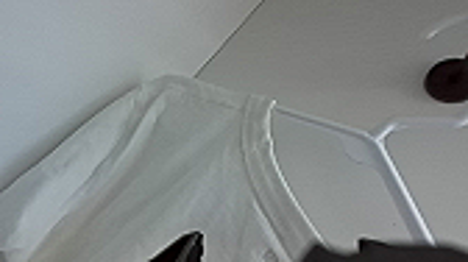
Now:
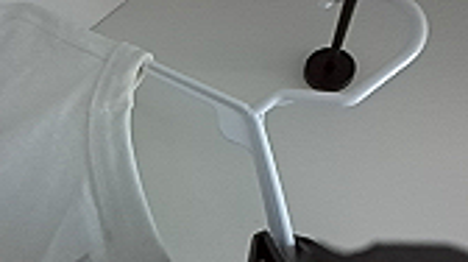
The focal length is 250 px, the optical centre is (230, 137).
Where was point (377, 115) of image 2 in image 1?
out of view
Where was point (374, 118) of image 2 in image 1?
out of view
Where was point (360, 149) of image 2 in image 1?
out of view
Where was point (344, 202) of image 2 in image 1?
out of view
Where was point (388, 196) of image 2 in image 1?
out of view
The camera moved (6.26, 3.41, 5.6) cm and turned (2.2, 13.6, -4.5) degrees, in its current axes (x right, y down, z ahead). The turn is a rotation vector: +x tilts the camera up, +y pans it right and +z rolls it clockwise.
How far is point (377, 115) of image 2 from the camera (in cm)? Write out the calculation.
In image 1: out of view, so can't triangulate
Depth by eye ≈ 24.2 cm
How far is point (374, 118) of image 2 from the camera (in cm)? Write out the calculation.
In image 1: out of view, so can't triangulate
Depth by eye ≈ 24.1 cm
